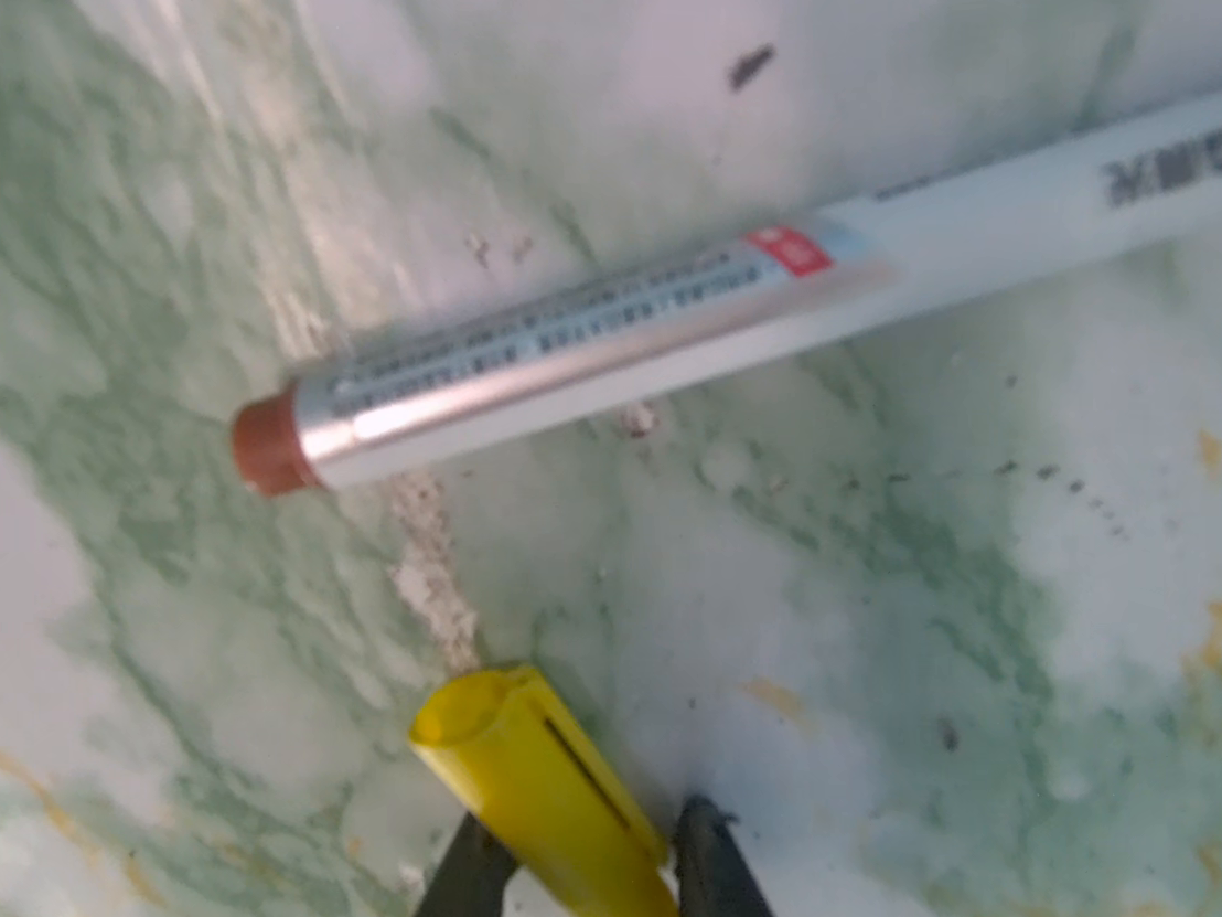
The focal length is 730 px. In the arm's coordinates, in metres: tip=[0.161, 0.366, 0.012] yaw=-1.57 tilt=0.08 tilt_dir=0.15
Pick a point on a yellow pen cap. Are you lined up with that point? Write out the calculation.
Yellow pen cap: pixel (540, 784)
Going straight down, the gripper lands at: (580, 839)
Error right in the picture: about -0.004 m
Error up in the picture: about 0.015 m
Picture right, in the arm's axes = (cos(yaw), sin(yaw)) = (cos(-1.57), sin(-1.57)) = (0.001, -1.000)
Picture up, in the arm's axes = (-sin(yaw), cos(yaw)) = (1.000, 0.001)
Move = error right * picture right + error up * picture up = -0.004 * (0.001, -1.000) + 0.015 * (1.000, 0.001) = (0.015, 0.004) m
Goal = tip + move = (0.161, 0.366) + (0.015, 0.004) = (0.176, 0.370) m
Distance to move = sqrt(0.015^2 + 0.004^2) = 0.016 m
Lined up (within 0.02 m)? 0.016 < 0.02, so yes
